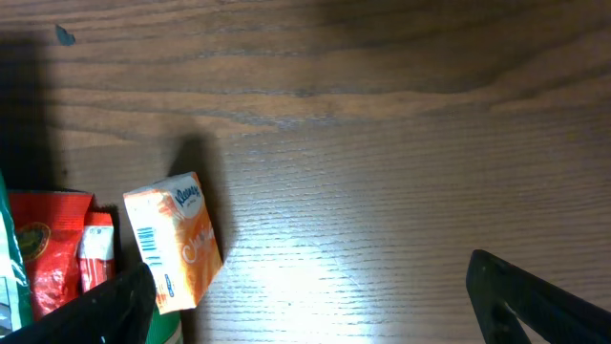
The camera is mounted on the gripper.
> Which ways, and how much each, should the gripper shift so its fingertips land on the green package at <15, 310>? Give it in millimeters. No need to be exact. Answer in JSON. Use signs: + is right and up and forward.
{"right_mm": -188, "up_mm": -95, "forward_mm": 72}
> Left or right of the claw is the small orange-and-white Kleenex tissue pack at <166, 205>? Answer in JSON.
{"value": "left"}
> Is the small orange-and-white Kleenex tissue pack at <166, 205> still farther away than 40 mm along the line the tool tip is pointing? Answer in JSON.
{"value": true}
